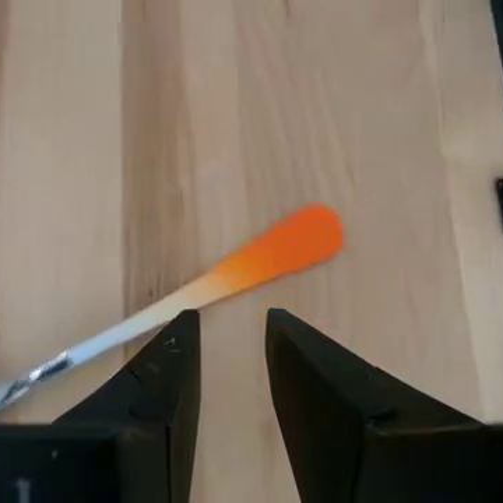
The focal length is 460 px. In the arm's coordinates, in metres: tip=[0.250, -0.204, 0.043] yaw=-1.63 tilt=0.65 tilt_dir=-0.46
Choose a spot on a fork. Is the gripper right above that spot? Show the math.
Fork: at (189, 295)
Where the gripper would land: (172, 347)
Gap right in the image: about 0.006 m
Gap up in the image: about 0.018 m
Image right, in the arm's axes = (cos(yaw), sin(yaw)) = (cos(-1.63), sin(-1.63)) = (-0.059, -0.998)
Image up, in the arm's axes = (-sin(yaw), cos(yaw)) = (0.998, -0.059)
Move = gap right * image right + gap up * image up = 0.006 * (-0.059, -0.998) + 0.018 * (0.998, -0.059) = (0.018, -0.007) m
New position = tip + move = (0.250, -0.204) + (0.018, -0.007) = (0.268, -0.211) m
Distance to move = sqrt(0.018^2 + (-0.007)^2) = 0.019 m
Lined up (within 0.02 m)? 0.019 < 0.02, so yes
